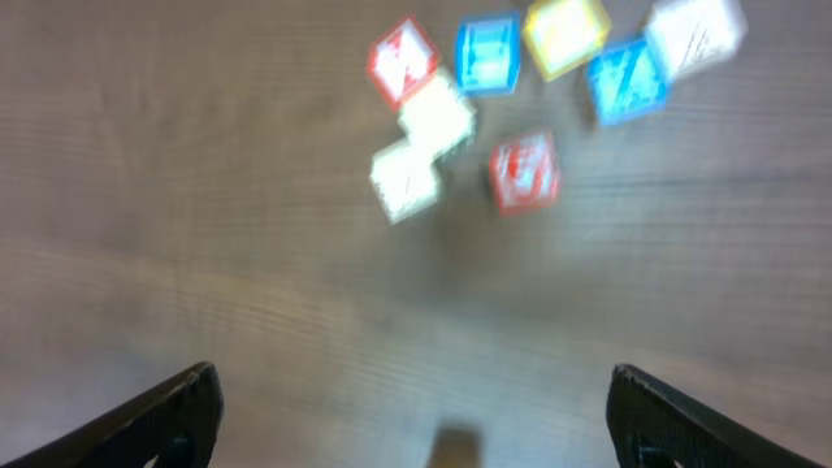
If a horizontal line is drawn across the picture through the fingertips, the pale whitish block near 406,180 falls above it.
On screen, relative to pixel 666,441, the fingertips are higher.
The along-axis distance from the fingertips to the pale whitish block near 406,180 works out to 5.6 in.
